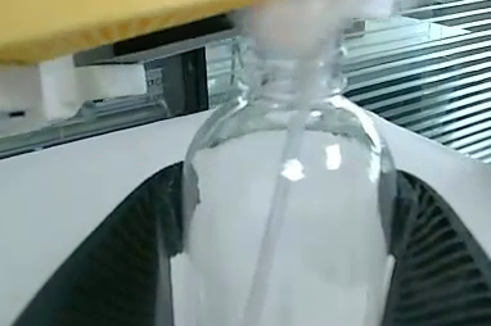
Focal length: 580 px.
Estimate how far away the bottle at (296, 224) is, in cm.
12.4
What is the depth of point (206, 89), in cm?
82.7
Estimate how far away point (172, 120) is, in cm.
78.5
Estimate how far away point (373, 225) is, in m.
0.122
